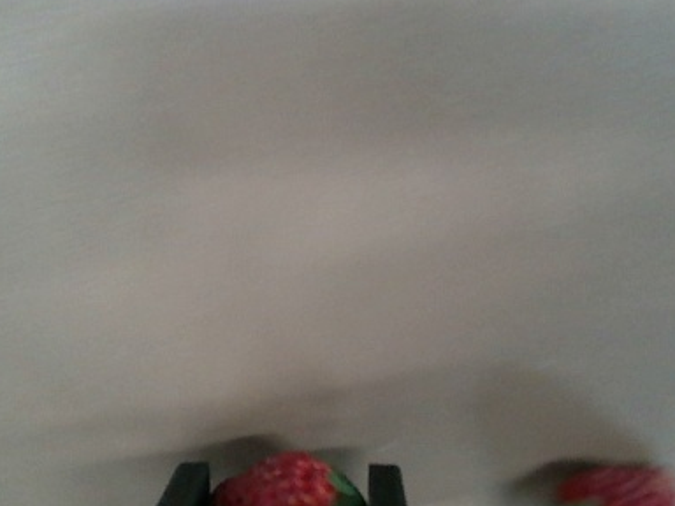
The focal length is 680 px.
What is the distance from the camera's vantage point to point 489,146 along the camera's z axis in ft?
0.475

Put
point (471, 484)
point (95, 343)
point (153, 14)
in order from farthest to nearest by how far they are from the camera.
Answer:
1. point (471, 484)
2. point (95, 343)
3. point (153, 14)

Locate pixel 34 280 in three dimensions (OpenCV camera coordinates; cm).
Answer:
(-6.5, 0.6, 14.4)

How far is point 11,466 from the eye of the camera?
0.520ft

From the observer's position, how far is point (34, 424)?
0.510 feet

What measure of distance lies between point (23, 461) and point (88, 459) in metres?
0.015

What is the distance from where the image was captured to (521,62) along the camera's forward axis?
0.457 feet

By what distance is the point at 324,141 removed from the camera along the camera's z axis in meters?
0.141

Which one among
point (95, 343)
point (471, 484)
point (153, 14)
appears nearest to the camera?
point (153, 14)

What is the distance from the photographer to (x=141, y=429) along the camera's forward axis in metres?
0.159

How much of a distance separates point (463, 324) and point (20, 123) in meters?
0.104

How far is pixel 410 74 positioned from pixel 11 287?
95mm

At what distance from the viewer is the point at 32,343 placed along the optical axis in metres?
0.149

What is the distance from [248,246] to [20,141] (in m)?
0.050

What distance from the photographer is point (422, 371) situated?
0.161 meters

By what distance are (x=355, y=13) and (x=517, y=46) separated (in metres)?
0.034

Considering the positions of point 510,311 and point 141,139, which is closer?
point 141,139

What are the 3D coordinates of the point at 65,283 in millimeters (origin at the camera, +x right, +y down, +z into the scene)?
(-58, 7, 145)

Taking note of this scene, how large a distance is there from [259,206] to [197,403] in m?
0.050

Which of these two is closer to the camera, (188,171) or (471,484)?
(188,171)

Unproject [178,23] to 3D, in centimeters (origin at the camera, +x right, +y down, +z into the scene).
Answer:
(-3.1, -4.4, 13.0)

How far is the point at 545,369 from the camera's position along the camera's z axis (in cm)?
16.5

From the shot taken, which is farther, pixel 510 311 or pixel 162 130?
pixel 510 311
